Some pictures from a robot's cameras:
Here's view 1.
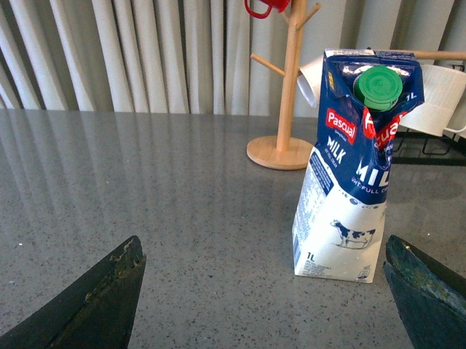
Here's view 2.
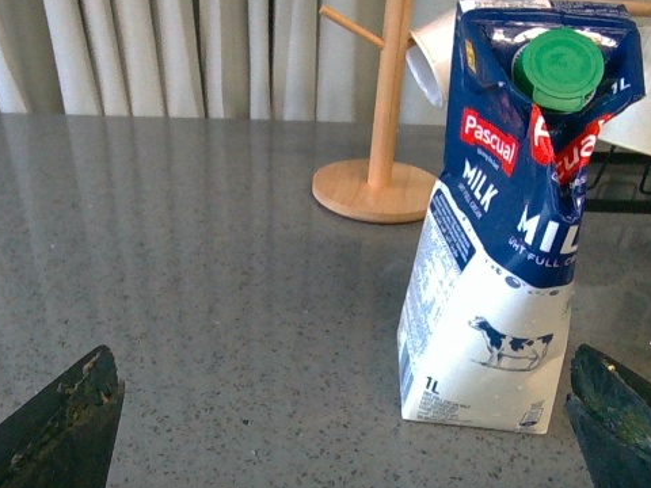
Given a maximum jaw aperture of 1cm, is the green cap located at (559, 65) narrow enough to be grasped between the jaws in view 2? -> Nope
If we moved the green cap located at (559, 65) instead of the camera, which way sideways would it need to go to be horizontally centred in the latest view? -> Left
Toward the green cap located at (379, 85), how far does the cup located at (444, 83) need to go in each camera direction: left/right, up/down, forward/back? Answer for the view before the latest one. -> Left by 21.3cm, down by 7.8cm, back by 22.8cm
